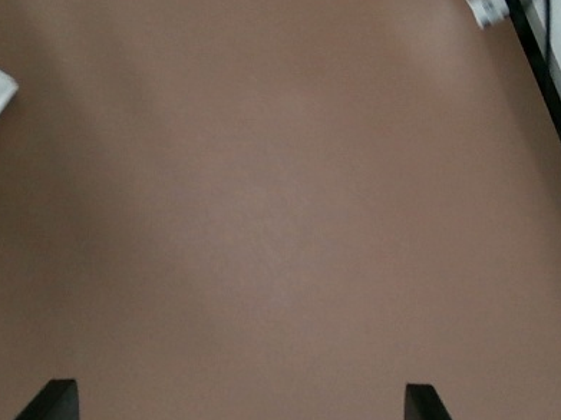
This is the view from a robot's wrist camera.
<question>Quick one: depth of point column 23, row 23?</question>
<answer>0.476m</answer>
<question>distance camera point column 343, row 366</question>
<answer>0.550m</answer>
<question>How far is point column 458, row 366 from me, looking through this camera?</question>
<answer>0.574m</answer>
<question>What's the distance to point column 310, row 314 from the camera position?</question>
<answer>0.541m</answer>
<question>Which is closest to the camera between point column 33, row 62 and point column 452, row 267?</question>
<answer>point column 33, row 62</answer>
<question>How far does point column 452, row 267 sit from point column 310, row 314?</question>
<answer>0.155m</answer>
